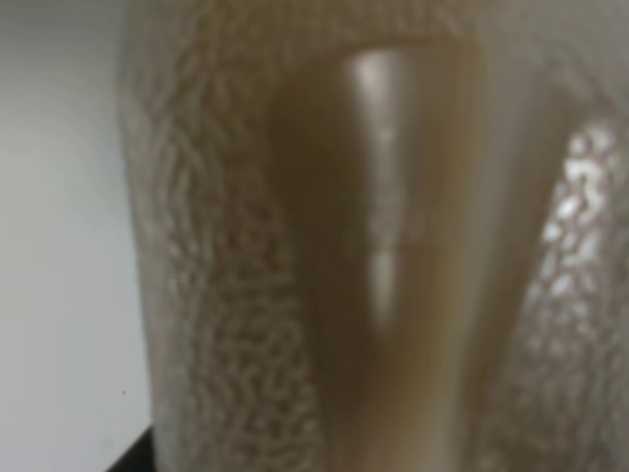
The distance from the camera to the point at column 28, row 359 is 25.1 centimetres.
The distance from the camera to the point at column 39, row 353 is 25.2 centimetres.
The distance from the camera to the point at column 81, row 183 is 23.9 centimetres.
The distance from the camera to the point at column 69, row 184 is 23.7 centimetres.
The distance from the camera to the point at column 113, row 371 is 27.5 centimetres.
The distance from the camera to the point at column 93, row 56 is 22.8 centimetres.
